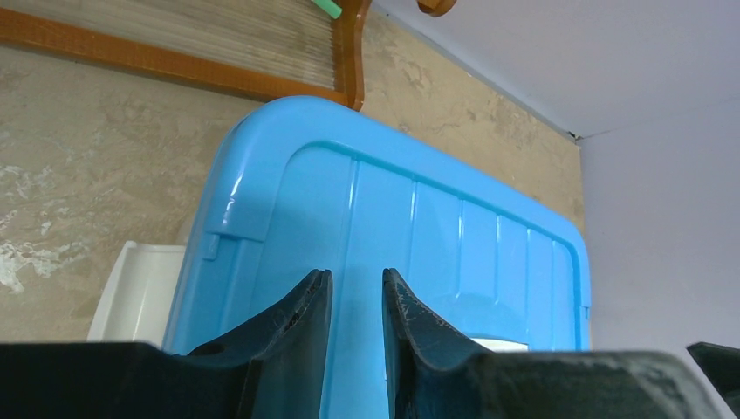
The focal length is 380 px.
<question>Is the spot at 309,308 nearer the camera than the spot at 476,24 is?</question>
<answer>yes</answer>
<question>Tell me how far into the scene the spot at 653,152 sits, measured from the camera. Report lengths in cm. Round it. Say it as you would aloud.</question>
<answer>seventy-seven centimetres</answer>
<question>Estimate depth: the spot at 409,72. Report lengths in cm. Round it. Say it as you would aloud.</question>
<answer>fifty centimetres</answer>
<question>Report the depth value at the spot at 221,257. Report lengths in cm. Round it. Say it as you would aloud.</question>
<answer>fourteen centimetres</answer>
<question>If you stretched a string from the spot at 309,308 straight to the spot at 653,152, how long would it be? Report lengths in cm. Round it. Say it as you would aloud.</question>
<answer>ninety-one centimetres</answer>
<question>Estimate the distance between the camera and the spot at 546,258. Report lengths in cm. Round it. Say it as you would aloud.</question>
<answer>thirty centimetres</answer>
